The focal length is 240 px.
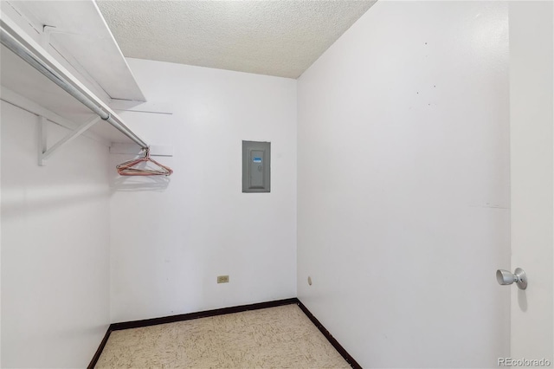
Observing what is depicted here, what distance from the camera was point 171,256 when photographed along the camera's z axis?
2463 mm

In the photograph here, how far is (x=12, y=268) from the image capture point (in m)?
1.03

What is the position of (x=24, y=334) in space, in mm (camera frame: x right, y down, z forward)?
(-1115, 664, 1081)

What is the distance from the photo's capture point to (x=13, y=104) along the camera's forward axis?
3.38ft

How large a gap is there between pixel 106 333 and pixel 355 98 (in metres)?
2.89

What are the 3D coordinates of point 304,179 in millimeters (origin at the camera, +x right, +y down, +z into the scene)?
(298, -52, 2670)

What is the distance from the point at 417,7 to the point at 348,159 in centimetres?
99

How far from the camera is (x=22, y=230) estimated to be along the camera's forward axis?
1.09m

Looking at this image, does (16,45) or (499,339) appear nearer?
(16,45)

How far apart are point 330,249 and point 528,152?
63.2 inches

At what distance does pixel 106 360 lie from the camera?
6.24 feet

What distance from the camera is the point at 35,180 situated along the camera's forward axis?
3.86ft

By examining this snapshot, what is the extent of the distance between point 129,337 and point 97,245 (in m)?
0.91

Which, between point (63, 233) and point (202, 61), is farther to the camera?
point (202, 61)

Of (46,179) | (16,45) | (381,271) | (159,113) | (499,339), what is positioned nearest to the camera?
(16,45)

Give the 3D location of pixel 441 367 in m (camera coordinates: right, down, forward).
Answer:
(0.79, 0.88, 1.18)

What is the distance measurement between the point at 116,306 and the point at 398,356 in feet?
7.93

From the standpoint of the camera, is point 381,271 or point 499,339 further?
point 381,271

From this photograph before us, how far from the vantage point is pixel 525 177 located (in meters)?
0.76

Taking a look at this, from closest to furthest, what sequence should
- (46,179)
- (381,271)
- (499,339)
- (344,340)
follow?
(499,339) → (46,179) → (381,271) → (344,340)

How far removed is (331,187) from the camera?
2.14m

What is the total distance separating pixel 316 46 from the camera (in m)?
2.15

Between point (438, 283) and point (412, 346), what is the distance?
0.43 m
